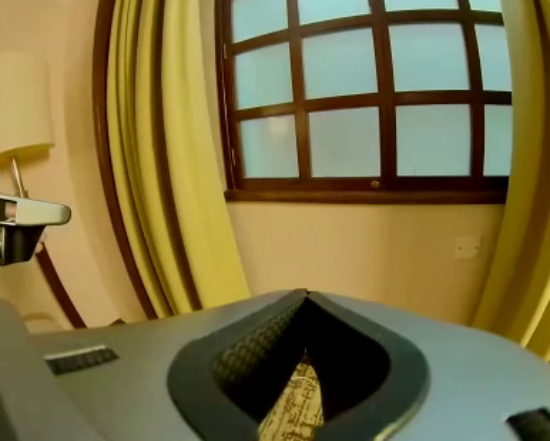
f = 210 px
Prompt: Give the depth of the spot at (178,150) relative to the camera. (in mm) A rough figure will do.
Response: 578 mm

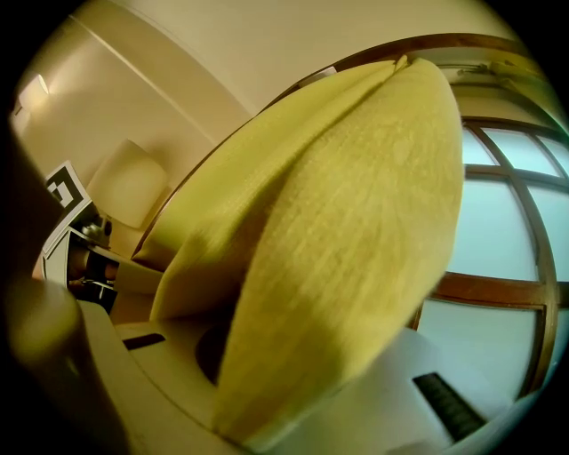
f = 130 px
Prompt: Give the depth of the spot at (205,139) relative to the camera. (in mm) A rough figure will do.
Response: 949 mm

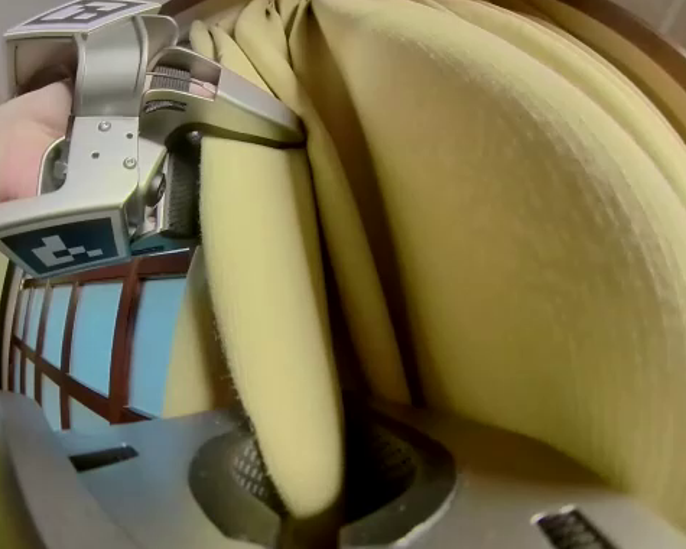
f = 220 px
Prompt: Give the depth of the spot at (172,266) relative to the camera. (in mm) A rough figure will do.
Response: 285 mm

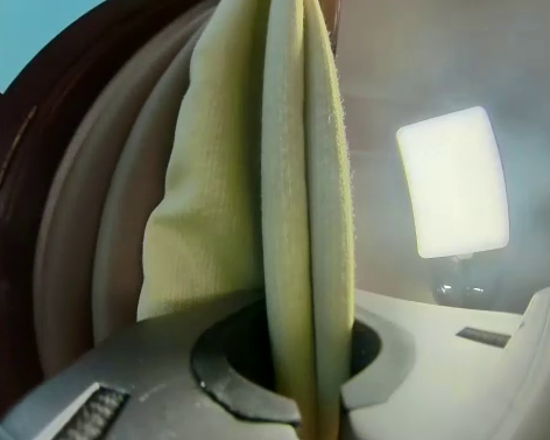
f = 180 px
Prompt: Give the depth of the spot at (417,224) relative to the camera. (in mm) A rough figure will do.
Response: 441 mm

